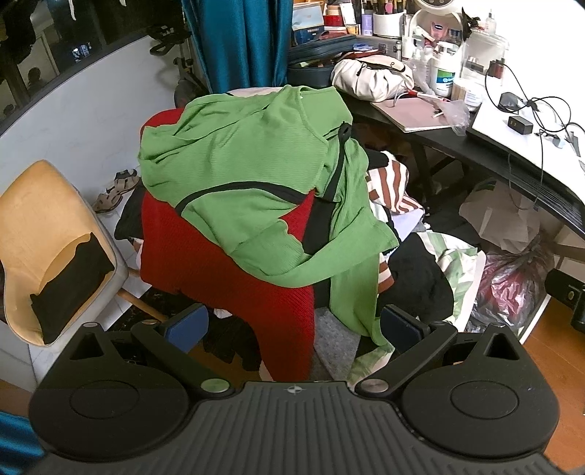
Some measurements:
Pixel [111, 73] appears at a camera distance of 1398 millimetres.
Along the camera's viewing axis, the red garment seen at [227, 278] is 429 millimetres out.
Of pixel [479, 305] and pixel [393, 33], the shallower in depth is pixel [393, 33].
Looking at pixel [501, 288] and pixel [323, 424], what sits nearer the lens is pixel [323, 424].
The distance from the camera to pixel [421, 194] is 796 millimetres.
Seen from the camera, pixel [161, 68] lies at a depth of 1708 millimetres.
